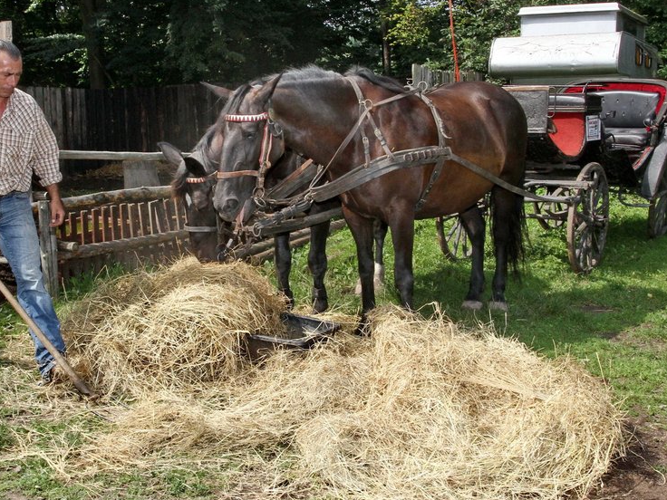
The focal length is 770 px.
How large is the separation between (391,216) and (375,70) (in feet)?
44.2

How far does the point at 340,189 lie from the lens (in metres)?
5.27

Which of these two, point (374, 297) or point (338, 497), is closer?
point (338, 497)

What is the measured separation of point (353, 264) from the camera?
8.13 meters

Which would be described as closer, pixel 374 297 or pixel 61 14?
pixel 374 297

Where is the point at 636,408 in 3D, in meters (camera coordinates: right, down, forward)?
(1.79, 0.94, 4.59)

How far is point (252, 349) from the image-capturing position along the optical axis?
4.79 m

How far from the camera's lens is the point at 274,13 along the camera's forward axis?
15.7 meters

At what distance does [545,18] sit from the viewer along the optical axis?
10469 mm

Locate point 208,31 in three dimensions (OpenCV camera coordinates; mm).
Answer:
(-2402, -4218, 14679)

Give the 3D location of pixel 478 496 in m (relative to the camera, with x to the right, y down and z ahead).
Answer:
(0.65, 1.11, 3.47)

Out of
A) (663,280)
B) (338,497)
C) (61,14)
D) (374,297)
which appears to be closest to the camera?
(338,497)

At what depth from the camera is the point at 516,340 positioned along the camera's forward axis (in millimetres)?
4892

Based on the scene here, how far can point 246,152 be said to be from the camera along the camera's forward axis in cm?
487

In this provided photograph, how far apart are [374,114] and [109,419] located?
269cm

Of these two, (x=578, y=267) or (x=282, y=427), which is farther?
(x=578, y=267)

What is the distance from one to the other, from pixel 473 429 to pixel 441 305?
9.36ft

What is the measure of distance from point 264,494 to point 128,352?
4.96 ft

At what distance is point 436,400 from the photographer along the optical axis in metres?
4.03

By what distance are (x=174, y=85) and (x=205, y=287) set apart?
1271 cm

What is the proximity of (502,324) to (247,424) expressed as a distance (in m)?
2.87

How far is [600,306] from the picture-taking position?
266 inches

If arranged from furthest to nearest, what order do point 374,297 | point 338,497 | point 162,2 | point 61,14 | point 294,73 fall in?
point 61,14 > point 162,2 > point 374,297 > point 294,73 > point 338,497
